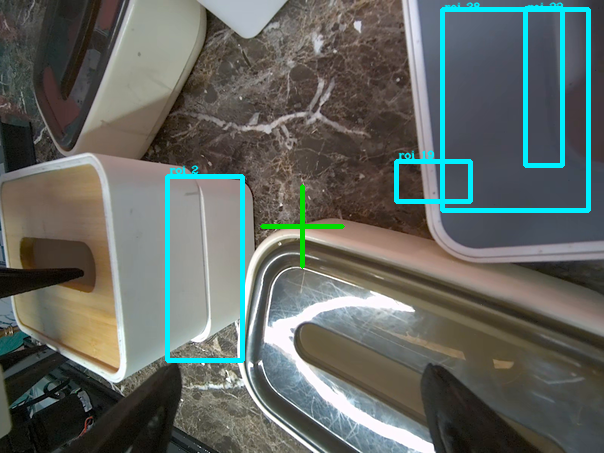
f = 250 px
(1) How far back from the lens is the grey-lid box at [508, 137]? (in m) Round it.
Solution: 0.10 metres
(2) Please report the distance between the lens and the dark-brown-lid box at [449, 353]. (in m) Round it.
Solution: 0.11 metres
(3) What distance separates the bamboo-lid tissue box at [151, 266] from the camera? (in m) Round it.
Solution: 0.15 metres
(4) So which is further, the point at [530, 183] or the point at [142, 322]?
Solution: The point at [142, 322]
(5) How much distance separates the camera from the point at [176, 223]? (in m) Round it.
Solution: 0.16 metres
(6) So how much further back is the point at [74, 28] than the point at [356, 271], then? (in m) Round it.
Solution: 0.11 metres
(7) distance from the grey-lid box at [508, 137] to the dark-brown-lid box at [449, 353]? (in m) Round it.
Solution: 0.09 metres
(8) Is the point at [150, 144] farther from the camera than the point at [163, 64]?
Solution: Yes
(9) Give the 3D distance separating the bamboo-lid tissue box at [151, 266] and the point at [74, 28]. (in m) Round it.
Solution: 0.24 metres
